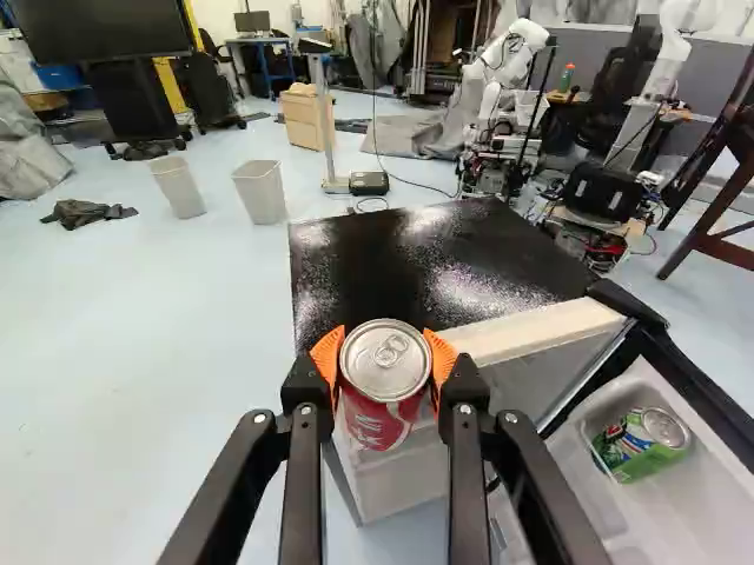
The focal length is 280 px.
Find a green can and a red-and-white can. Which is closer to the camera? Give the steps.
Green can: pixel (648, 440), depth: about 32.1 cm
Red-and-white can: pixel (385, 356), depth: about 17.2 cm
Compare the depths: 17.2 < 32.1
Answer: red-and-white can
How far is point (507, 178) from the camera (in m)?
2.25
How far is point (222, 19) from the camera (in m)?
4.94
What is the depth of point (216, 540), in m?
0.08
